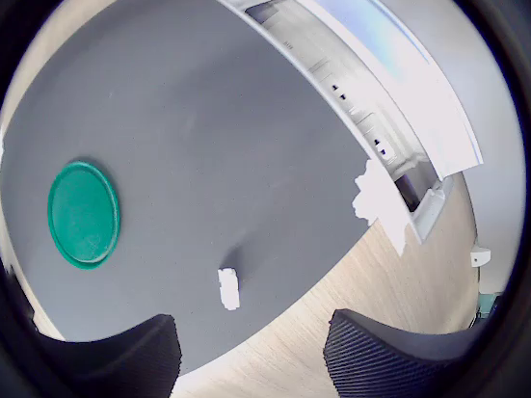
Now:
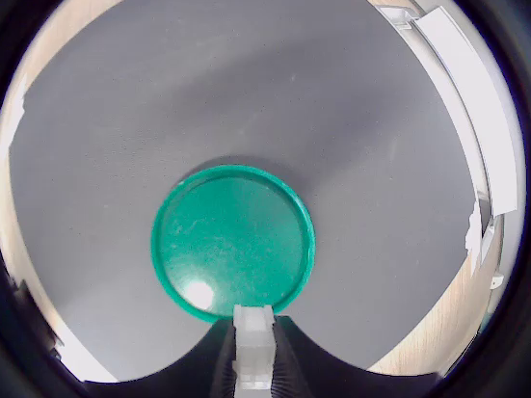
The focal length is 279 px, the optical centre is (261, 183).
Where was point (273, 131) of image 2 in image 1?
[97, 136]
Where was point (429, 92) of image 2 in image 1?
[261, 56]
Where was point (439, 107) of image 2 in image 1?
[279, 66]
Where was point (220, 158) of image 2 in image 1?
[73, 160]
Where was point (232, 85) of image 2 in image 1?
[81, 113]
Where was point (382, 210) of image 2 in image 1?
[179, 179]
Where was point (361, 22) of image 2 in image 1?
[188, 20]
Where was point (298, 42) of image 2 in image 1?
[122, 66]
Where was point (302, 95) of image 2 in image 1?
[116, 106]
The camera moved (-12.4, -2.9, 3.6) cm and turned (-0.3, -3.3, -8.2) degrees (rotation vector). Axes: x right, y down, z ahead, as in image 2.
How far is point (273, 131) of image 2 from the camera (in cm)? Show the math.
In image 1: (97, 136)
Lens distortion: too large to triangulate
Estimated depth ≈ 15.1 cm
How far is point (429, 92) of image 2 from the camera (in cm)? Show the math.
In image 1: (261, 56)
Lens distortion: too large to triangulate
Estimated depth ≈ 18.1 cm
